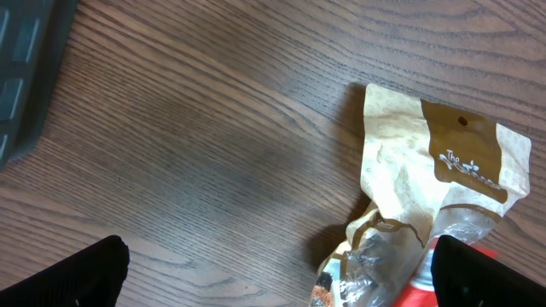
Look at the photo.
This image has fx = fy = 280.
**How far is it from the point at (x=247, y=95) over to the point at (x=30, y=130)? (Unit: inches)**
Around 6.2 inches, point to point.

**The point at (x=297, y=153) is how far from the point at (x=85, y=90)? (Unit: inches)**
It's about 6.6 inches.

**What is the distance between the camera and the point at (x=85, y=222)? (Unit: inches)**
It's roughly 9.0 inches from the lens.

